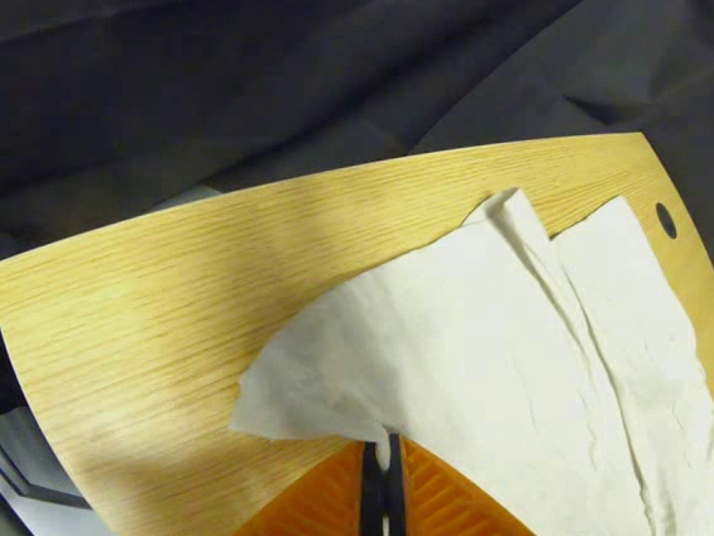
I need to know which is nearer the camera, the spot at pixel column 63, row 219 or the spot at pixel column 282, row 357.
spot at pixel column 282, row 357
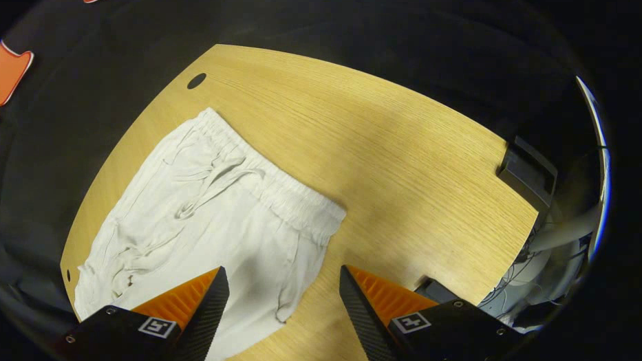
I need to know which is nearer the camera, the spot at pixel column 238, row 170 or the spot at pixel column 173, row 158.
spot at pixel column 238, row 170
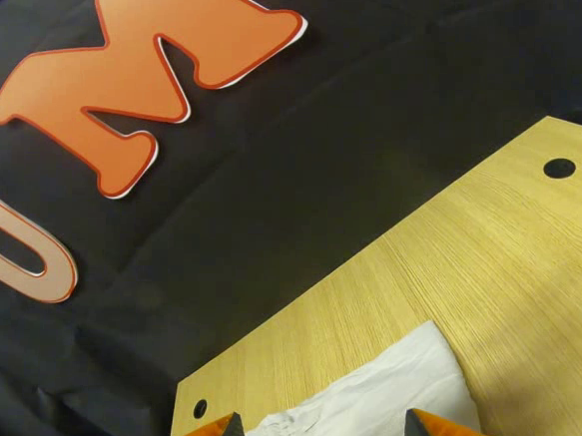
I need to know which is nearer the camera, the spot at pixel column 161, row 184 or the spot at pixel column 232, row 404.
spot at pixel column 161, row 184
